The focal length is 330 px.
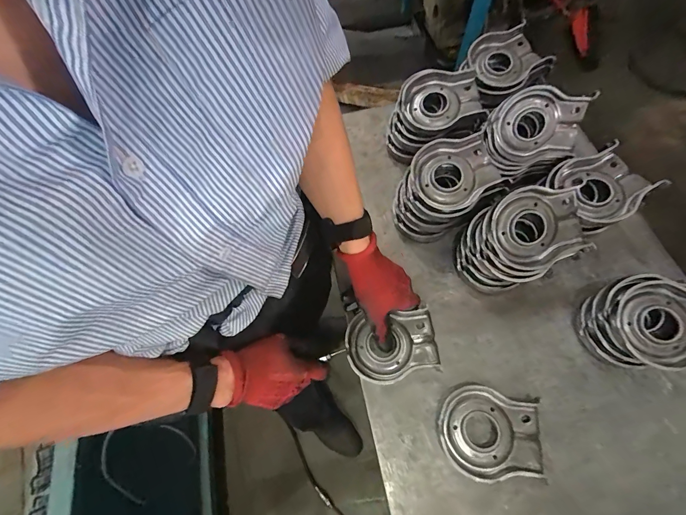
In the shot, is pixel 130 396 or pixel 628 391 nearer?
pixel 130 396

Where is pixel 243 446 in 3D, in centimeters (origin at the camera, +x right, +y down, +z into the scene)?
(-33.4, 63.4, 110.6)

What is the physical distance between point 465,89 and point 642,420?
0.53m

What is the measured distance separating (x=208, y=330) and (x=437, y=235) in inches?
13.87

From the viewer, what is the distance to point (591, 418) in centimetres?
42.9

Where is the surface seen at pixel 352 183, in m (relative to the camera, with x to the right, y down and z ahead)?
(0.010, -0.083, 0.366)

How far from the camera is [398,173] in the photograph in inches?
23.51

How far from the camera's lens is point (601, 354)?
1.437ft

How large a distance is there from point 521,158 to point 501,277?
0.20 m

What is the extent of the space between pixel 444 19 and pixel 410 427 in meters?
1.77

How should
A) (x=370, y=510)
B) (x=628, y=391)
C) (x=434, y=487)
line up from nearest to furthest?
1. (x=434, y=487)
2. (x=628, y=391)
3. (x=370, y=510)

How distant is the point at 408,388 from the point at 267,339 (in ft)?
0.66

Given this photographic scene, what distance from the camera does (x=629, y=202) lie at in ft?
1.55

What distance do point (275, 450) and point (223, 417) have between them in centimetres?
20.8

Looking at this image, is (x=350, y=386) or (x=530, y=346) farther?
(x=350, y=386)

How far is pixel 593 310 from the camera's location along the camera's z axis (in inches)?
17.27

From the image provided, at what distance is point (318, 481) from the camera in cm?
102.8

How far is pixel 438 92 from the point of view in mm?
538

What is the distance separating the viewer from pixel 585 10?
1.67 metres

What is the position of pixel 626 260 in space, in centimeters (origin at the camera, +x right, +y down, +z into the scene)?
(46.6, 0.6, 54.0)

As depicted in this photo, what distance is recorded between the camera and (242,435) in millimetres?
1118

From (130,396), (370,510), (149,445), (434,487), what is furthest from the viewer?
(370,510)

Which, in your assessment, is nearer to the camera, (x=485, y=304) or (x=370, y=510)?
(x=485, y=304)
